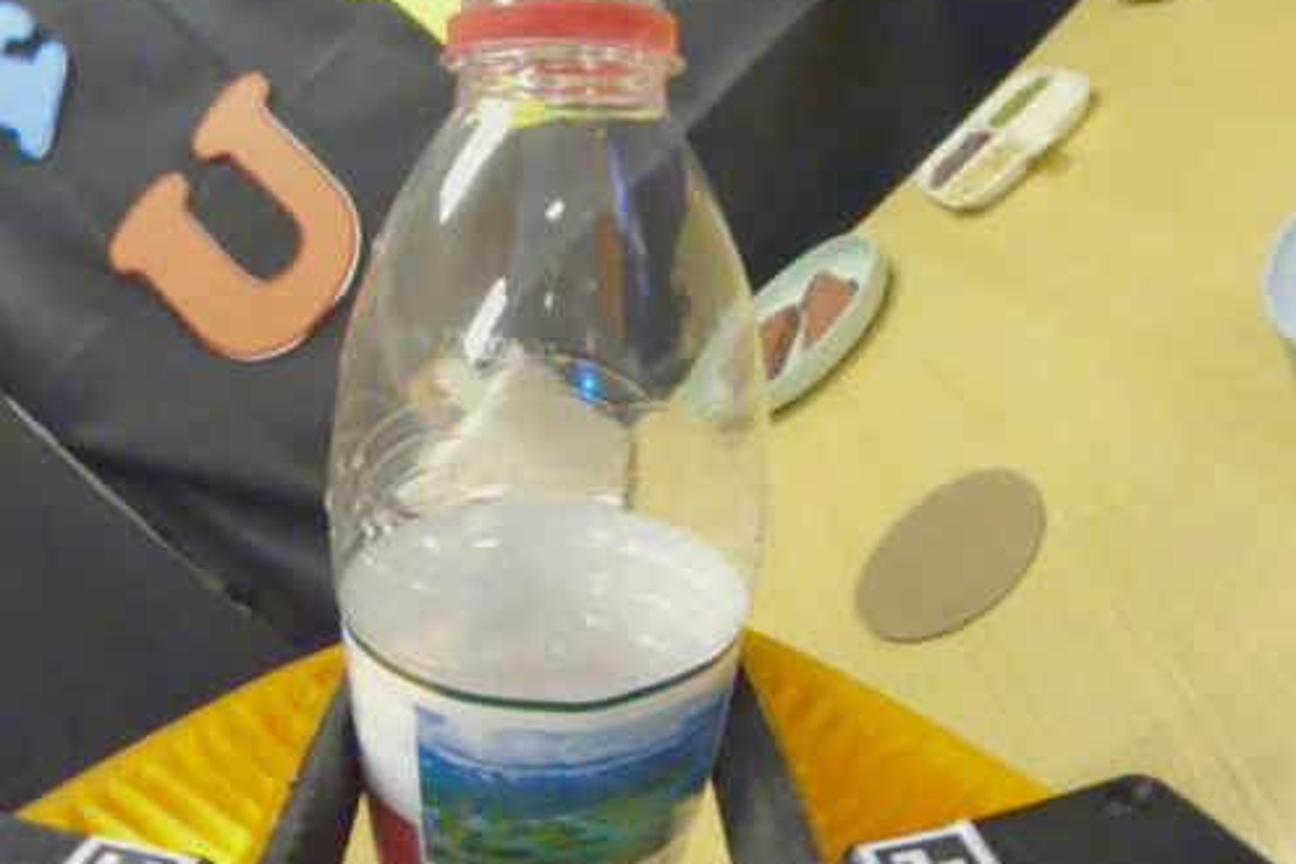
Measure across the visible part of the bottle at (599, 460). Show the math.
True size: about 5.3 cm
Edge pixels: (335, 452), (764, 466)
Apparent size = sqrt((764 - 335)^2 + (466 - 452)^2) = 429 px
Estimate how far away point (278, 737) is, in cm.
10.4
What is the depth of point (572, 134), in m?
0.098
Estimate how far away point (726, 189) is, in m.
0.870
